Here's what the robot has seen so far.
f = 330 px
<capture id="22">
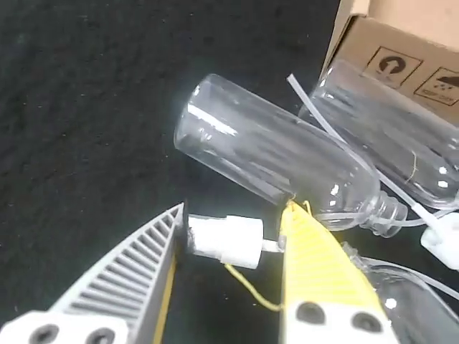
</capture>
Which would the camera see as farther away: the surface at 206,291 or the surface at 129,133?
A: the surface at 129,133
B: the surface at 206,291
A
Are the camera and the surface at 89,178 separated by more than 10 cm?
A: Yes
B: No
A
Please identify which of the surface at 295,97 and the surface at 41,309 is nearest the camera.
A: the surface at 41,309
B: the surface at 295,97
A
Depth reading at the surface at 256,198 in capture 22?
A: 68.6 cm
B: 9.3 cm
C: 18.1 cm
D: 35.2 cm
C
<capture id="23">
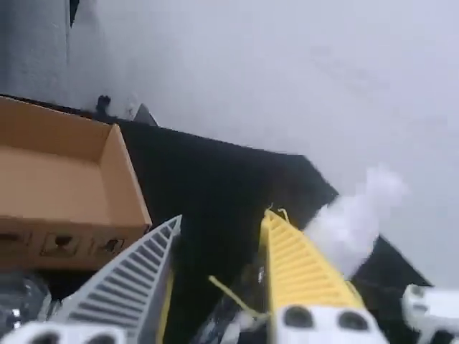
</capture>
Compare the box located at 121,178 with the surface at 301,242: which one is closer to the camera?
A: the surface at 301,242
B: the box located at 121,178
A
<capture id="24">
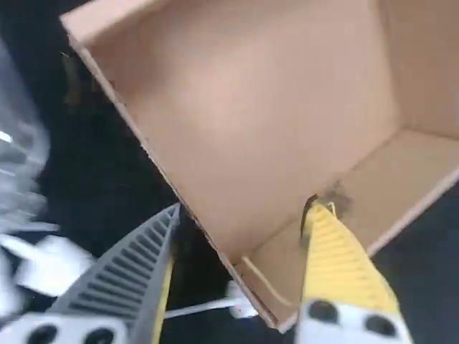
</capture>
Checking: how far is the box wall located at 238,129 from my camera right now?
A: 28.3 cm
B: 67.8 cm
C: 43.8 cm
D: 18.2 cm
D
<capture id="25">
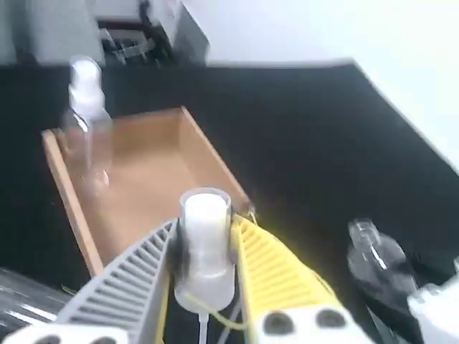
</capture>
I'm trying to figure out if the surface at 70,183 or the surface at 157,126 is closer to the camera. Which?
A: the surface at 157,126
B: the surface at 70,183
B
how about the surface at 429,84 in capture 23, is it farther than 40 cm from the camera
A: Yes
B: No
A
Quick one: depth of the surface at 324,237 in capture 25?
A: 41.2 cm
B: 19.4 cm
A
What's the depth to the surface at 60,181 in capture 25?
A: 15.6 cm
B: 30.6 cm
B
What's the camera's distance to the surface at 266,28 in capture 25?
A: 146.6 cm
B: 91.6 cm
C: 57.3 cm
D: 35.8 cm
B
